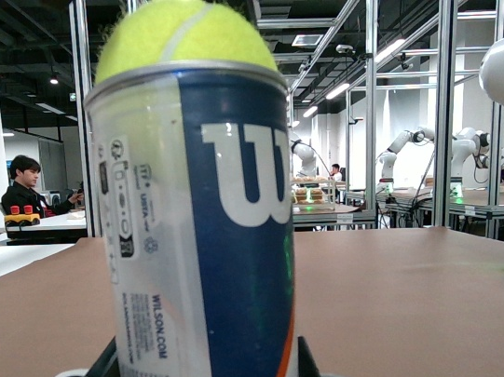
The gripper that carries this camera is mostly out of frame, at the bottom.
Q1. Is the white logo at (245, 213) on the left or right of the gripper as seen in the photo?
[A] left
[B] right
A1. [B]

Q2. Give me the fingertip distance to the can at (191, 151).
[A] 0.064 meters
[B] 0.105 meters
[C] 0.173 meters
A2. [B]

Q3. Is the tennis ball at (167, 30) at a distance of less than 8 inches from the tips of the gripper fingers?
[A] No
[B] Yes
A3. [B]

